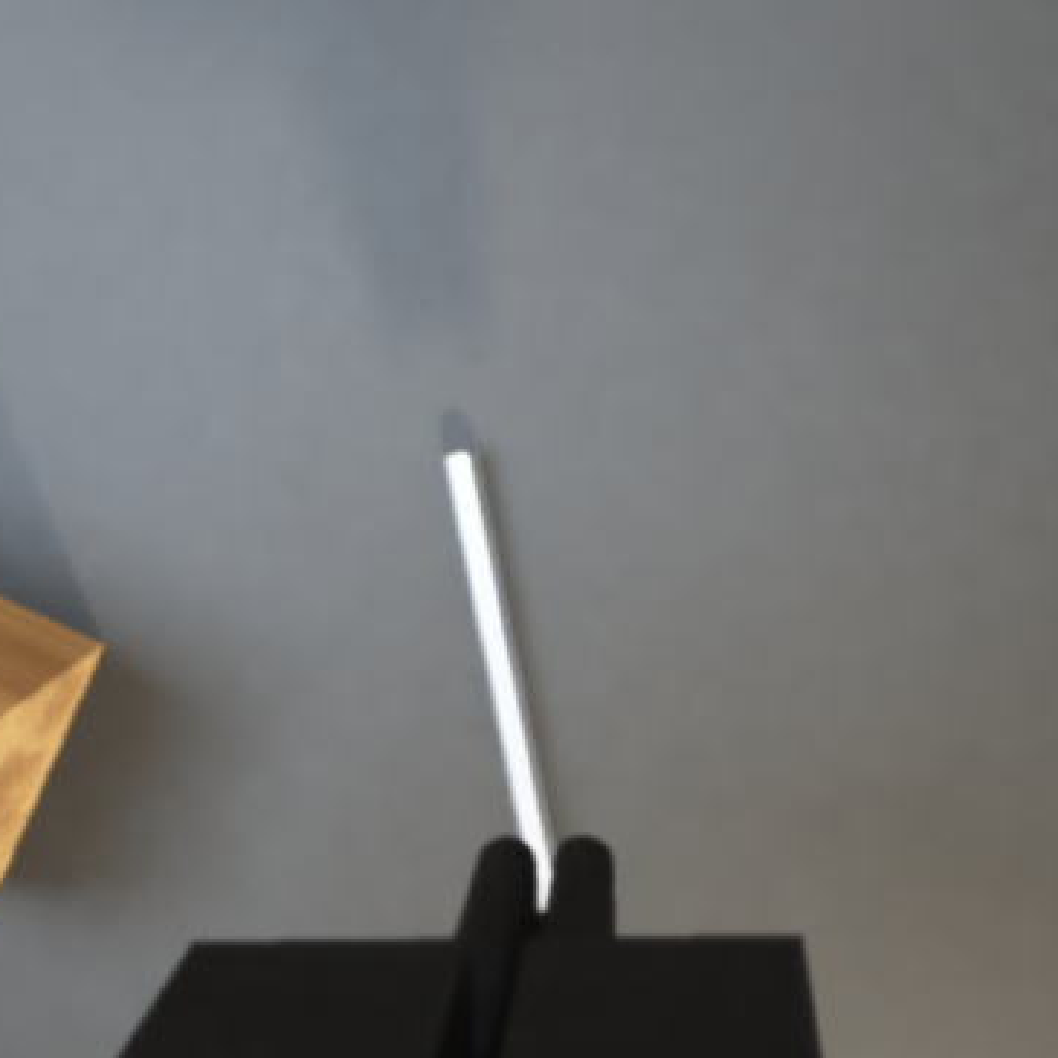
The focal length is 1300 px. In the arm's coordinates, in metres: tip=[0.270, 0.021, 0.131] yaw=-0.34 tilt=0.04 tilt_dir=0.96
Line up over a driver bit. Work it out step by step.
Driver bit: at (500, 656)
Going straight down, the gripper lands at: (584, 768)
Gap right in the picture ≈ -0.008 m
Gap up in the picture ≈ 0.013 m
Picture right, in the arm's axes = (cos(yaw), sin(yaw)) = (cos(-0.34), sin(-0.34)) = (0.943, -0.333)
Picture up, in the arm's axes = (-sin(yaw), cos(yaw)) = (0.333, 0.943)
Move = gap right × picture right + gap up × picture up = -0.008 × (0.943, -0.333) + 0.013 × (0.333, 0.943) = (-0.003, 0.015) m
New position = tip + move = (0.270, 0.021) + (-0.003, 0.015) = (0.267, 0.036) m
Length of the move = √((-0.003)² + 0.015²) = 0.015 m
Already lined up (within 0.02 m)? 0.015 < 0.02, so yes
